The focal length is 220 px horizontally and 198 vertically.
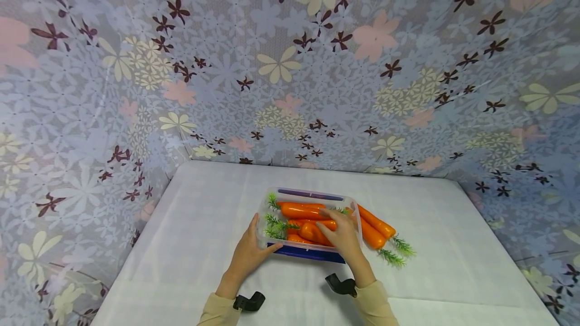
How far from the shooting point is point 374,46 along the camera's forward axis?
42.5cm

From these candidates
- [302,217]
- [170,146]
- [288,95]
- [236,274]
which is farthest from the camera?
[170,146]

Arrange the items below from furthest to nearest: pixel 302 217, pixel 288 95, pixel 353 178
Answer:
pixel 353 178 → pixel 302 217 → pixel 288 95

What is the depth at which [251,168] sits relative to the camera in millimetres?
800

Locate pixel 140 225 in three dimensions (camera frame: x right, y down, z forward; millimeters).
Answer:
(-400, 194, 610)

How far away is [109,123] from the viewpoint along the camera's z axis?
423mm

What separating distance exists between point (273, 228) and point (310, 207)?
0.411 ft

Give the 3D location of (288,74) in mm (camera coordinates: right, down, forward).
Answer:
(11, -213, 477)

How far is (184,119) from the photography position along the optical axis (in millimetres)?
629

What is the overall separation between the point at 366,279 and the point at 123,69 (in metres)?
0.67

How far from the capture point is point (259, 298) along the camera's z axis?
0.47 m

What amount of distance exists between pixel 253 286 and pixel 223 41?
1.947ft

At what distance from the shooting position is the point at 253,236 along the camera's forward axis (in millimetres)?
520

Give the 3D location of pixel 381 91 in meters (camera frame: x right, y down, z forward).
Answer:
(0.228, -0.183, 0.509)

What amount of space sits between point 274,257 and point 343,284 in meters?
0.18

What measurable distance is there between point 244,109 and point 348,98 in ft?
0.87

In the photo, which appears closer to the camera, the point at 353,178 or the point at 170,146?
the point at 170,146

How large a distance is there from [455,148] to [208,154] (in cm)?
80.1

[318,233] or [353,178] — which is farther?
[353,178]

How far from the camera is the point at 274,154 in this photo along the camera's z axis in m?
0.75

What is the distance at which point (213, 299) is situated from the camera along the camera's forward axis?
0.44m

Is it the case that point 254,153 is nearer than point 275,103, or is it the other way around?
point 275,103

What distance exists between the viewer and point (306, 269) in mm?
547
